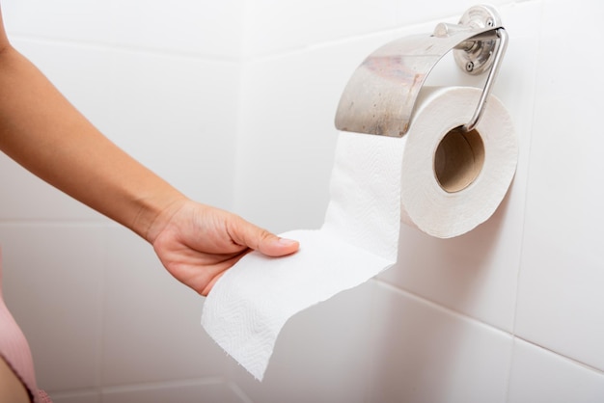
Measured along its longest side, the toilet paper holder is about 0.134m.
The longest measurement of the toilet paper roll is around 0.262m.
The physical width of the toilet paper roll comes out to 0.082m.
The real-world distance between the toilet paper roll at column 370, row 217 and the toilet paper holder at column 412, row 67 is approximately 0.110m.
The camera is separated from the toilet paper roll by 0.701m.
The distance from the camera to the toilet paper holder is 0.682m.
